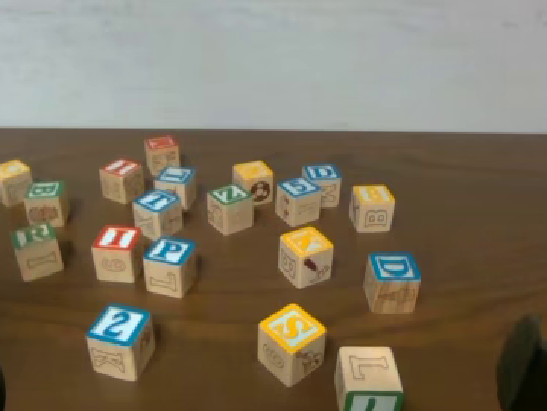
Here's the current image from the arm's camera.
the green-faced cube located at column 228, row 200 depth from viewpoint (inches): 16
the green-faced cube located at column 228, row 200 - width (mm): 37
